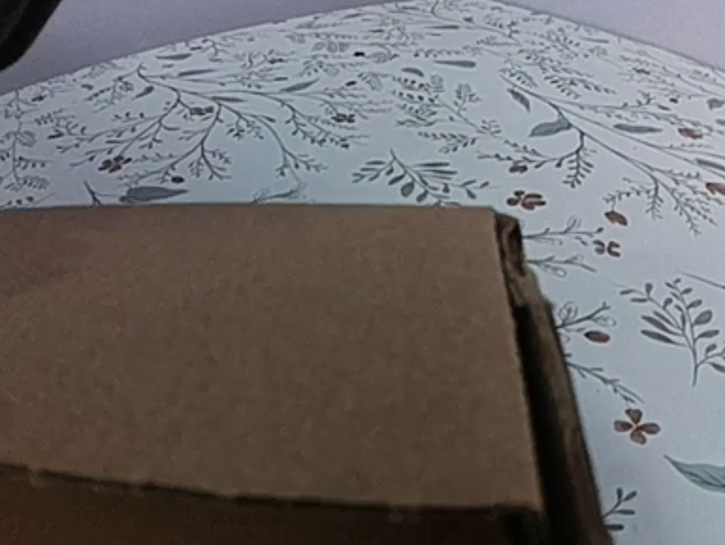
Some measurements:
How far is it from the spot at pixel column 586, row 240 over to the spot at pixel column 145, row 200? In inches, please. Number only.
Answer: 7.6
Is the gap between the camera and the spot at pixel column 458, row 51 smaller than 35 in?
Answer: yep
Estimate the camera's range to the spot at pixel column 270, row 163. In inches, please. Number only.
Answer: 12.1
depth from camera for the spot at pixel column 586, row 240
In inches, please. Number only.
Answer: 9.5
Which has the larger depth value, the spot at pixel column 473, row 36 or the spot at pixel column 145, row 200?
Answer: spot at pixel column 473, row 36
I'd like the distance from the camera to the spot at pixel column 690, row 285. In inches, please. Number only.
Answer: 8.5
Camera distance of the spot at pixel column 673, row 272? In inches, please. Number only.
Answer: 8.8
